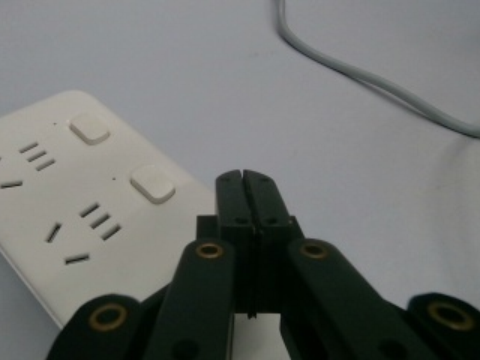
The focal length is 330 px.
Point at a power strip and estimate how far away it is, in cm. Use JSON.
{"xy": [83, 203], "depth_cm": 12.1}
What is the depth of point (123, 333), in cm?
5.4
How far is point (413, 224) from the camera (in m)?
0.173
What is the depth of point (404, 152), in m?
0.209
